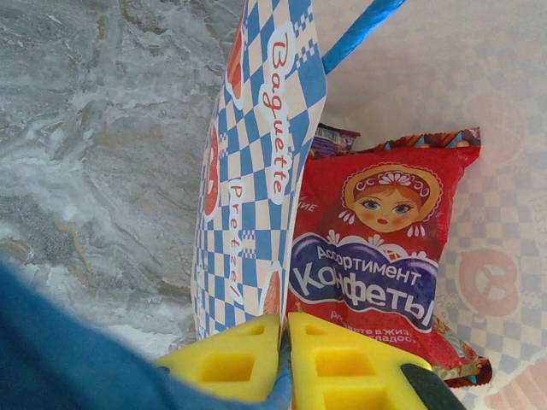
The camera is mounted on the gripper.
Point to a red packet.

(376, 248)

